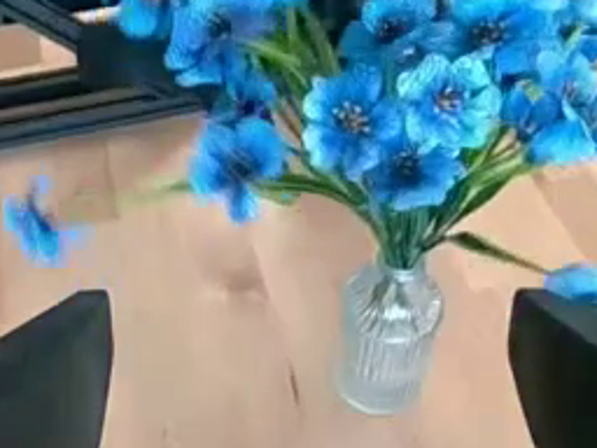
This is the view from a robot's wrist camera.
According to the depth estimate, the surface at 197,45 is 0.30 meters from the camera.
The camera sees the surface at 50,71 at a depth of 0.69 meters.
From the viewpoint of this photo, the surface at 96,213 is 0.60 meters away.
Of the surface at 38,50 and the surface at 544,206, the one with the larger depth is the surface at 38,50.
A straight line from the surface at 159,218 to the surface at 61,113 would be 0.15 meters long.
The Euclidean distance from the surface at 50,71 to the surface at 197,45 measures 0.44 meters.
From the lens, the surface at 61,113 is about 0.66 meters away.
